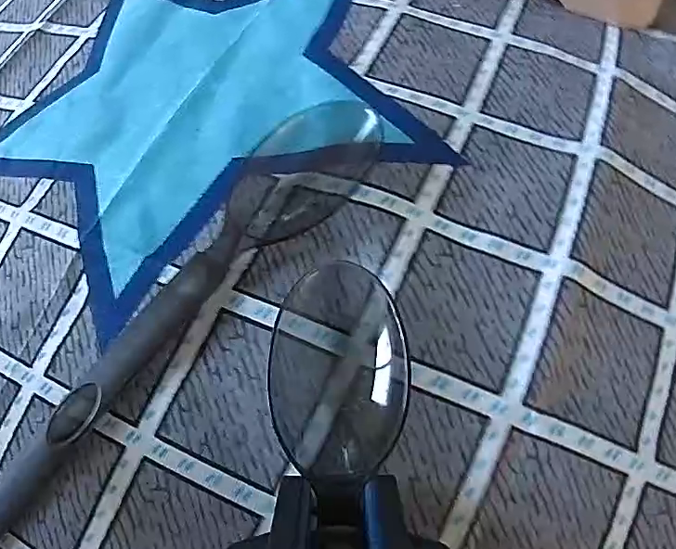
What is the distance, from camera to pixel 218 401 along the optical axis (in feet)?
0.445

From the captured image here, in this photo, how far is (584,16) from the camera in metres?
0.195

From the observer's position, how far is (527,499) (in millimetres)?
120

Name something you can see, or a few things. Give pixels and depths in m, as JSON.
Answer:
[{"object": "blue star", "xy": [201, 110], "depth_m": 0.178}]

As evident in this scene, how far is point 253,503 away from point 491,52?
0.532 feet

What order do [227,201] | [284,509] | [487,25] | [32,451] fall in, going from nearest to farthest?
1. [284,509]
2. [32,451]
3. [227,201]
4. [487,25]

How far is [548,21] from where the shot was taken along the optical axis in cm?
19.3

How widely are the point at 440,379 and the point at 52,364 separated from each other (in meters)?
0.104

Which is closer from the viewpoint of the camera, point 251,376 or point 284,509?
point 284,509

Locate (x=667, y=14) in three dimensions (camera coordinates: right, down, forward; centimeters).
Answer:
(13.8, -11.6, 19.7)

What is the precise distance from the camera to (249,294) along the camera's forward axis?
14.7 cm

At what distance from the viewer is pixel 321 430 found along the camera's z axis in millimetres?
119

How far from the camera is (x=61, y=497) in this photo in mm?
126

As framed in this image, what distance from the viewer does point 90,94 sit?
7.43 inches

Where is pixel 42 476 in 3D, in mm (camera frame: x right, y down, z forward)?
(-77, 50, 128)

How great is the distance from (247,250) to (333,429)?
0.057 m

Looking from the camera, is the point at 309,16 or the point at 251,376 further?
the point at 309,16

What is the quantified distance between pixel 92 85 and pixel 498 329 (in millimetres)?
164
